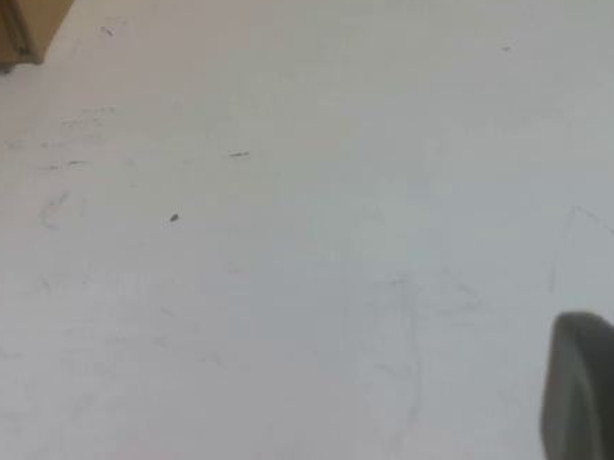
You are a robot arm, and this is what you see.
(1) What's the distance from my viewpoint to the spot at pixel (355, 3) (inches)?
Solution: 18.7 in.
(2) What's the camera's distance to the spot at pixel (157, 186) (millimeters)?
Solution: 373 mm.
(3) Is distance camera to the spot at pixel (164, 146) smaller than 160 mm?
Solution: No.
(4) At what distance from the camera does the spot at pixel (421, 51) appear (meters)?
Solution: 0.428 m.
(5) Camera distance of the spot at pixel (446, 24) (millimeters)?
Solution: 444 mm.
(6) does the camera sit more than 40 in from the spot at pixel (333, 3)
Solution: No.
